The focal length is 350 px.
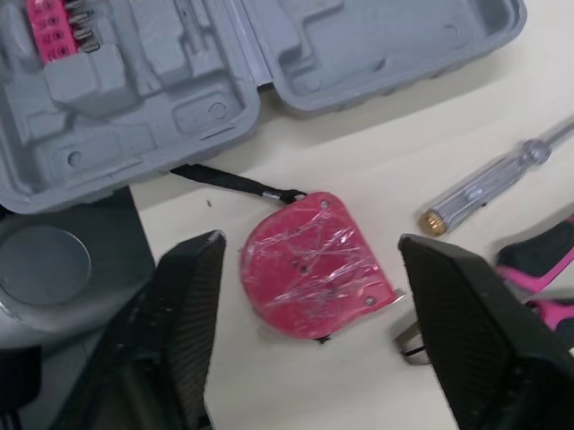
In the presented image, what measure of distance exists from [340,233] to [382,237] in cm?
2.8

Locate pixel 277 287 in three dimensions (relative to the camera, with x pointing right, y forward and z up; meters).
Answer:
(-0.004, 0.147, -0.029)

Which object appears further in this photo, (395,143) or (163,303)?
(395,143)

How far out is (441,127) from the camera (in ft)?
0.56

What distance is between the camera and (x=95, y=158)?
0.16 m

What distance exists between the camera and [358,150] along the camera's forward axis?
6.61 inches

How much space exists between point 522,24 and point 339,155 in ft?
0.33

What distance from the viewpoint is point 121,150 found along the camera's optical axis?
6.31 inches

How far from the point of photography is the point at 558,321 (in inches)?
5.78

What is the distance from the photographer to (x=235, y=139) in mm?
148

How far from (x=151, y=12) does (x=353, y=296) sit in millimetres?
154

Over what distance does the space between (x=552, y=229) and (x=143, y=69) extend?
0.667ft

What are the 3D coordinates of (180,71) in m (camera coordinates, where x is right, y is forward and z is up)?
(-0.047, 0.155, 0.066)

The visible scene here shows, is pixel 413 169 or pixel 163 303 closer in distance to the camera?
pixel 163 303

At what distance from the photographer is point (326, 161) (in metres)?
0.17

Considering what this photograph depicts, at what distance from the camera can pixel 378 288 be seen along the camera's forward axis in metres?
0.15

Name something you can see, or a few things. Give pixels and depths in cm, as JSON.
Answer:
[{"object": "open tool case", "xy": [386, 35], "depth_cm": 16.6}, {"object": "pink tape measure", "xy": [314, 264], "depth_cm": 14.8}]
